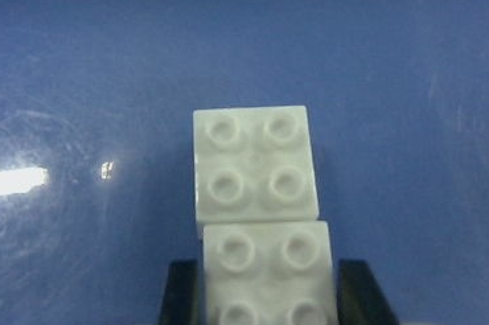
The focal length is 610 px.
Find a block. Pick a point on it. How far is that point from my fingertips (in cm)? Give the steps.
Where the fingertips would meet: at (267, 297), depth ~ 16.0 cm
Block: at (270, 307), depth ~ 14.4 cm
Ahead = object depth - fingertip depth = 14.4 - 16.0 = -1.6 cm
Right of the fingertips ~ 0.0 cm
Down from the fingertips ~ -0.4 cm
Distance = sqrt(ahead**2 + right**2 + down**2) = sqrt((-1.6)**2 + 0.0**2 + (-0.4)**2) = 1.6 cm
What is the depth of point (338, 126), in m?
0.19
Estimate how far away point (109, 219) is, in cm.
17.9
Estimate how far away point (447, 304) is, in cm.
16.7
